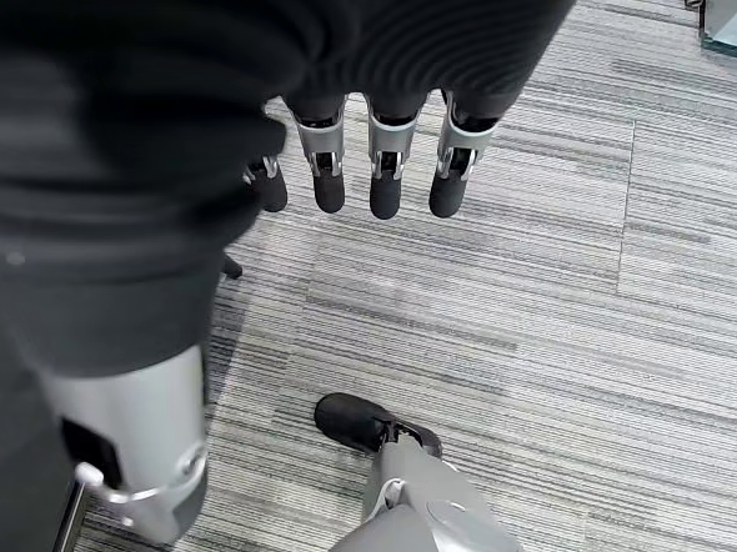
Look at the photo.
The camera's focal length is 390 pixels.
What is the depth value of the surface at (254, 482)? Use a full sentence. The estimated depth of the surface at (254, 482) from the camera is 55.4 centimeters.
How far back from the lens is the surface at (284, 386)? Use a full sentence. The surface at (284, 386) lies at roughly 59.0 centimeters from the camera.
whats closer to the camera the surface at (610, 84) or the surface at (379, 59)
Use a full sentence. Between the surface at (610, 84) and the surface at (379, 59), the one that comes first in depth is the surface at (379, 59).
